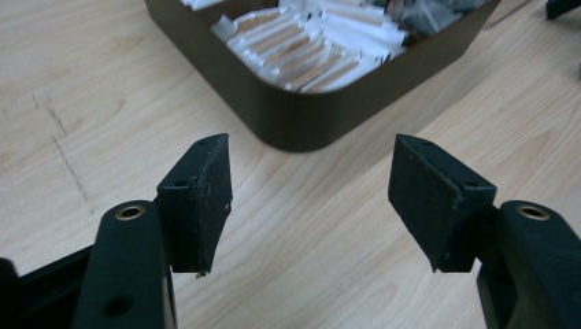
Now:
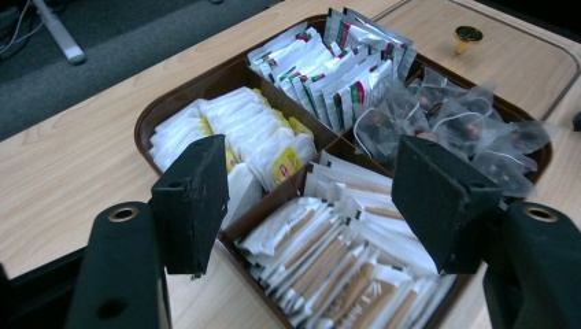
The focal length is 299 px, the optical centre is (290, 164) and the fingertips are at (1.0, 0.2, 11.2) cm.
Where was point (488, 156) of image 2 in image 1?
out of view
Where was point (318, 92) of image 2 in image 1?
out of view
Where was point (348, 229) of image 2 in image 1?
[308, 23]
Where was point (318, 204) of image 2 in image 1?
[286, 10]
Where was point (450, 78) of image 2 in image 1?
out of view
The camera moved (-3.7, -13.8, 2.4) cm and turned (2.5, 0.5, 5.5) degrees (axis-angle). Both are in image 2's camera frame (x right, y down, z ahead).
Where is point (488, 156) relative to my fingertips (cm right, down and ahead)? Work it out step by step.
Match in image 1: out of view, so can't triangulate
Depth ≈ 21.6 cm
Right of the camera ≈ 14.5 cm
Down from the camera ≈ -0.6 cm
Offset = (right, down, depth) - fingertips = (14.5, -0.6, 21.6) - (1.0, 0.2, 11.2) = (13.5, -0.8, 10.4) cm
Would the fingertips close on that exact spot? no
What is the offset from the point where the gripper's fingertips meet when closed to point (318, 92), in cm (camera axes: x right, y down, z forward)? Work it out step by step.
Match in image 1: out of view, so can't triangulate
Depth ≈ 25.7 cm
Right of the camera = (x - centre x) * depth / focal length = (318 - 290) * 25.7 / 299 = 2.4 cm
Down from the camera = (y - centre y) * depth / focal length = (92 - 164) * 25.7 / 299 = -6.2 cm
Offset = (right, down, depth) - fingertips = (2.4, -6.2, 25.7) - (1.0, 0.2, 11.2) = (1.4, -6.4, 14.5) cm
Would the fingertips close on that exact spot? no
